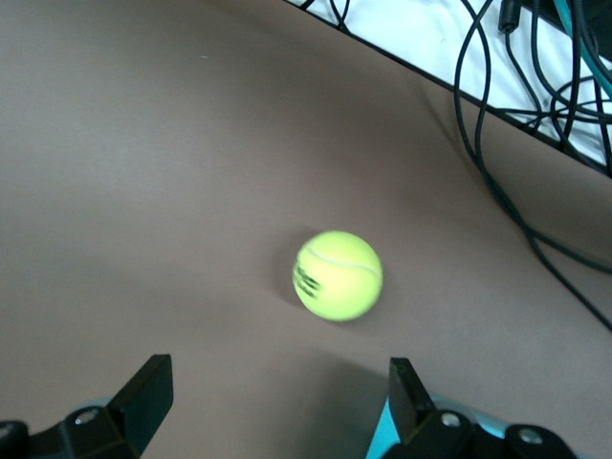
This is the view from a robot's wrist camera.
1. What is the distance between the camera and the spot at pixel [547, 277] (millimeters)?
331 millimeters
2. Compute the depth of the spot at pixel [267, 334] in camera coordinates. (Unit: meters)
0.307 meters
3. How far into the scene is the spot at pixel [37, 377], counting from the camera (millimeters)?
289 millimeters
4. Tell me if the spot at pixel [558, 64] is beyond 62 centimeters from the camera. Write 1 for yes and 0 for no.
0
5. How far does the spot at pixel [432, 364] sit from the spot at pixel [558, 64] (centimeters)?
31.6 centimeters
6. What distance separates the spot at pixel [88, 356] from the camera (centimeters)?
29.4 centimeters
